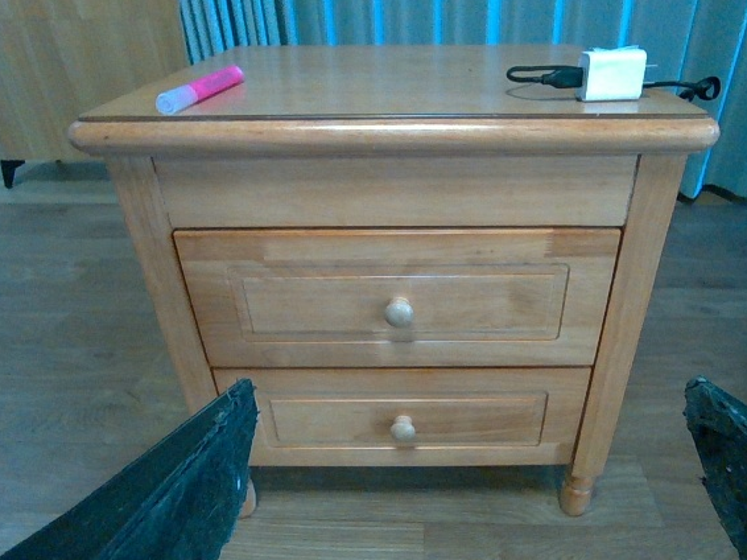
What is the fingertip distance to the top drawer at pixel column 300, row 296? Measured from the fingertips, the top drawer at pixel column 300, row 296 is 38.5 cm away.
Can you see if the white charger at pixel column 611, row 73 is left of the fingertips? No
By how much, and which way, is the marker at pixel column 199, row 90 off to the side of the gripper? To line the gripper up with the marker at pixel column 199, row 90, it needs to move 18.5 cm to the left.
Estimate the distance from the camera to the white charger at pixel column 611, row 73. From the look of it, the white charger at pixel column 611, row 73 is 41.5 cm from the camera.
After going 21 cm forward, am I still short of the marker at pixel column 199, row 90? Yes
